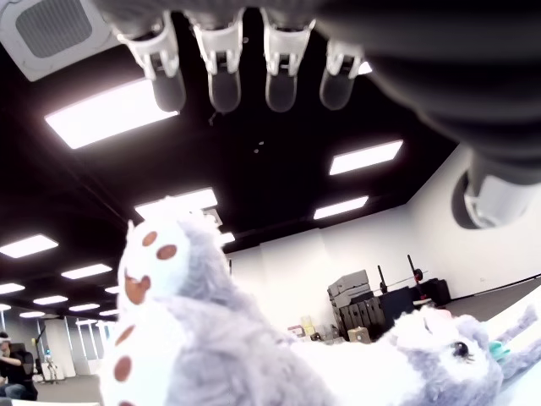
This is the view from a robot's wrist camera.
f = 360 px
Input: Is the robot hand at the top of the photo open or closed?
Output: It is open
Input: Give the depth of the spot at pixel (237, 296) relative to the camera. Give it in millimeters.
Output: 146
Input: I'm wondering how far the spot at pixel (450, 322) is from the spot at pixel (195, 378). Give it in millimeters.
Output: 189
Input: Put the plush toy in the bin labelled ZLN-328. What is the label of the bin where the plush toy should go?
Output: The plush toy should go in the bin labelled ZLN-328.
Input: How far does the camera sit from the spot at pixel (195, 378) in millimeters?
Output: 64
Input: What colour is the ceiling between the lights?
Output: Black
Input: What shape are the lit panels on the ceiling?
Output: Rectangular
Input: Tell which is farther away: the spot at pixel (450, 322) or the doll @ (212, 337).
Output: spot at pixel (450, 322)
